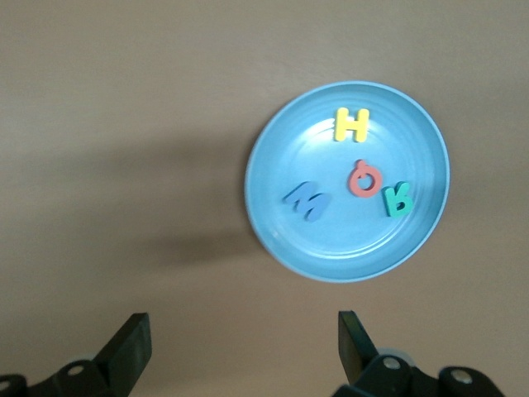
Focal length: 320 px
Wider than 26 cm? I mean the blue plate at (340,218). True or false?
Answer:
false
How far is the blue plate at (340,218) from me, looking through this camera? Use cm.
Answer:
33.6
